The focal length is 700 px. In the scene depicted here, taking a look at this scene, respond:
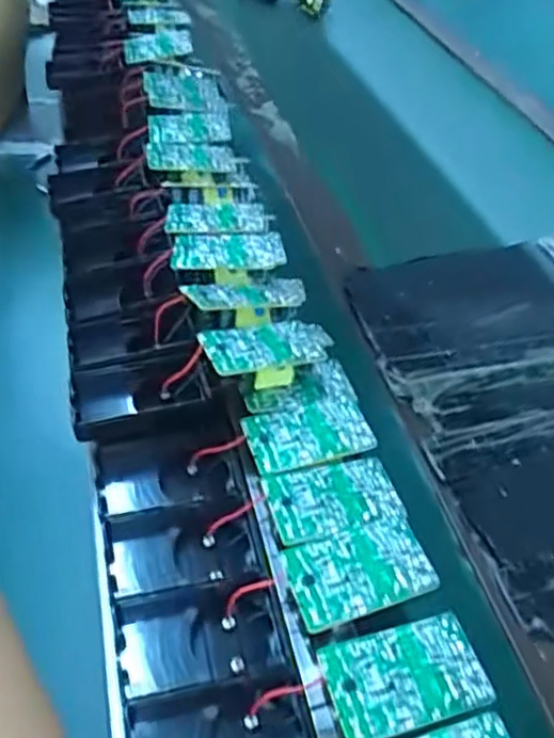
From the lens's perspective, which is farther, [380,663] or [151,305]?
[151,305]

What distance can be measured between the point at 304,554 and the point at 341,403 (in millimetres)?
93

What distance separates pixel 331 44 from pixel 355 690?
3.480 ft

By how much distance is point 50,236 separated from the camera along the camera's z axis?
2.002 feet

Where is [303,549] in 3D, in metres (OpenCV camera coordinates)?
(0.012, 0.081, 0.320)

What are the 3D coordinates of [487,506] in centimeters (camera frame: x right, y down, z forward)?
(13.2, 8.6, 44.8)

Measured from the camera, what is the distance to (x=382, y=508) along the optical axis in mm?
340

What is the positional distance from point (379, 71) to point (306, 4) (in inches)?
6.27

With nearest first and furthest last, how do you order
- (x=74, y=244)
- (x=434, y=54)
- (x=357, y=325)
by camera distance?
(x=74, y=244)
(x=357, y=325)
(x=434, y=54)

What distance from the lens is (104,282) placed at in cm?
43.8

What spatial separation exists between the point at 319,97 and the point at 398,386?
0.867 m

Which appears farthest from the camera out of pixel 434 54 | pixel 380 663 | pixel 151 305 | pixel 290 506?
pixel 434 54

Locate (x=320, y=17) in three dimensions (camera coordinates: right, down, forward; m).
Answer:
(0.070, -0.560, 1.090)

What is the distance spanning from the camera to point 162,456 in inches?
14.94

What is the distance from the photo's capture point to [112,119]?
0.567m

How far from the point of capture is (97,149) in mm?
553

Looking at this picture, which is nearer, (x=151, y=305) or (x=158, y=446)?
(x=158, y=446)

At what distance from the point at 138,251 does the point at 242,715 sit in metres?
0.280

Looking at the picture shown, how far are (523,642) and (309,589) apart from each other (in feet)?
0.513

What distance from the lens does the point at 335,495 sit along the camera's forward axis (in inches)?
13.49

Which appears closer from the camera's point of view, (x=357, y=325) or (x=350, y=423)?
(x=350, y=423)

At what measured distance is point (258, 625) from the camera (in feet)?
1.056

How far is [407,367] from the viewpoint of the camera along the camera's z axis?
0.523 metres
